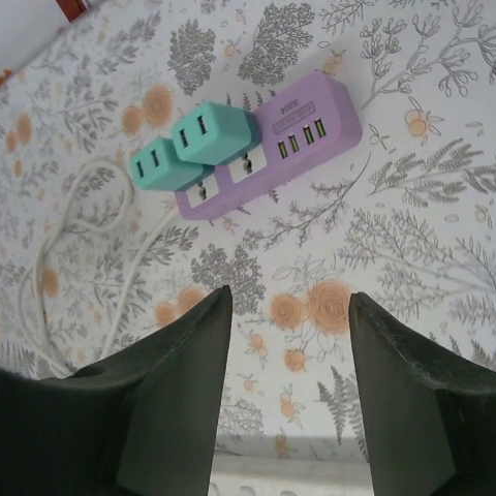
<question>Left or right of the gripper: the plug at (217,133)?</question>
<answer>left</answer>
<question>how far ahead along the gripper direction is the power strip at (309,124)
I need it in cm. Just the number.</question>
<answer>15.0</answer>
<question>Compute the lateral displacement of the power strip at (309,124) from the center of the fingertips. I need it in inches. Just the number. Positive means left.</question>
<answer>-0.4</answer>
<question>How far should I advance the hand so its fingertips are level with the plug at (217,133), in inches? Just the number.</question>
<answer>5.2</answer>
